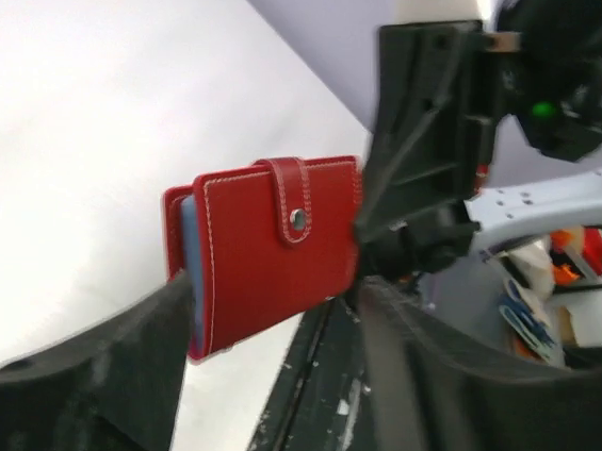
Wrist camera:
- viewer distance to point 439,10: 23.2 cm
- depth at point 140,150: 41.3 cm
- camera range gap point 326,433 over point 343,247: 18.7 cm
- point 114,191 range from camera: 37.4 cm
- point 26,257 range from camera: 30.2 cm
